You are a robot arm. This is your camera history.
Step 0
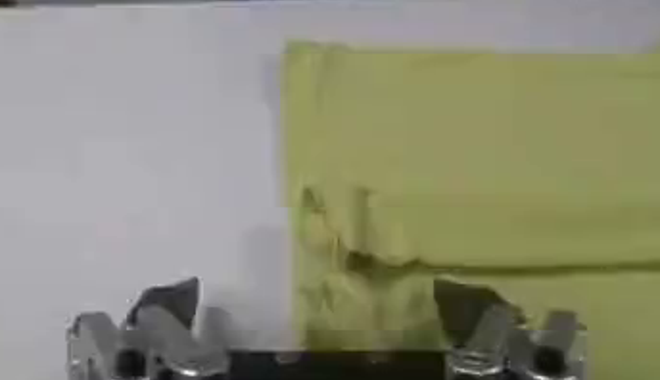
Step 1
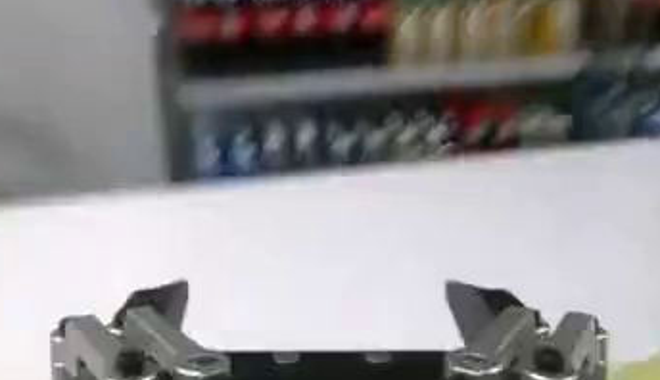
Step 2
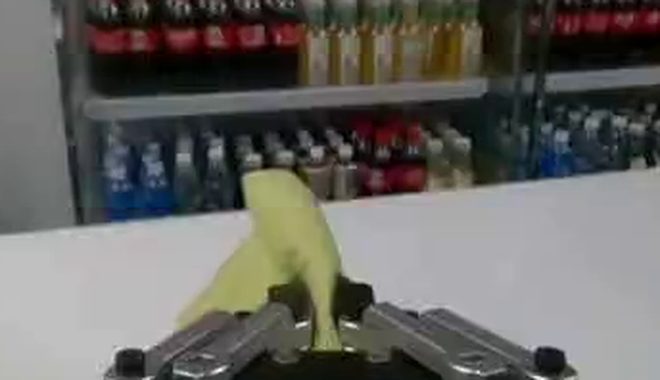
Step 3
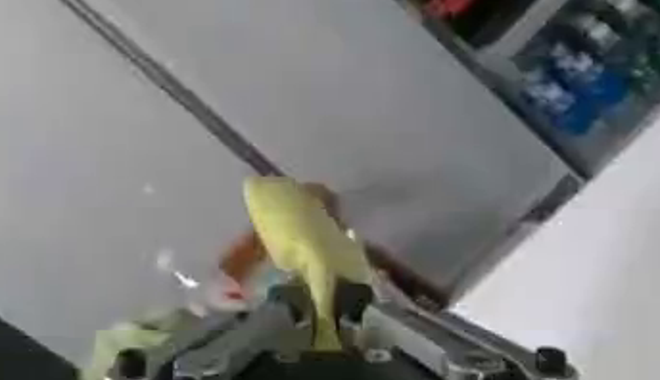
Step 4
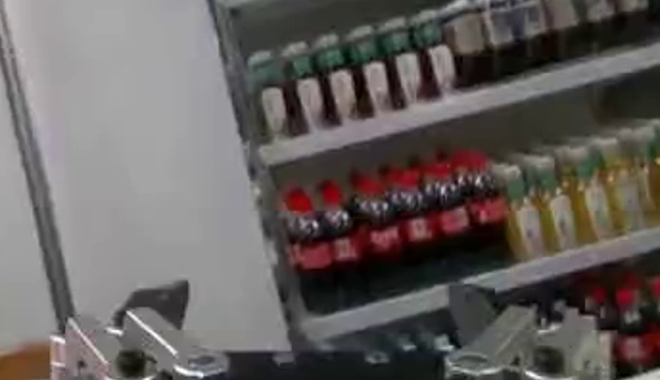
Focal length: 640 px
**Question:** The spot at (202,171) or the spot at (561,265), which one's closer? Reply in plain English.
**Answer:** The spot at (561,265), I think.

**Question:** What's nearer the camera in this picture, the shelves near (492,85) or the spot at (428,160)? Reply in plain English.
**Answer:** The shelves near (492,85) are closer to the camera.

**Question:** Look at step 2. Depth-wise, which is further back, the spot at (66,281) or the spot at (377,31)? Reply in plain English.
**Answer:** the spot at (377,31)

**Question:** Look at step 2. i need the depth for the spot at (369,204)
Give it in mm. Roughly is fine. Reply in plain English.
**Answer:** Approximately 662 millimetres.

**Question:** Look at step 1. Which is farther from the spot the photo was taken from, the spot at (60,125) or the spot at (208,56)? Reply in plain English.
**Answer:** The spot at (60,125) is further.

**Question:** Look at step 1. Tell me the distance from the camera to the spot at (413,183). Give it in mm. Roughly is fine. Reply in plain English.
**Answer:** 590 millimetres.

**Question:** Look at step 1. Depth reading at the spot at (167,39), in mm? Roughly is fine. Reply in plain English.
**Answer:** About 1139 millimetres.

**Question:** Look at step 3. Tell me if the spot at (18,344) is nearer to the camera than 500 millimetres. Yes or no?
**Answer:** no

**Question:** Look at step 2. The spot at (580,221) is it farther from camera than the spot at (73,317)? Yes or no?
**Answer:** yes

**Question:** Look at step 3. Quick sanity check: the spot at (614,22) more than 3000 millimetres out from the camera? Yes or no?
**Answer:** no

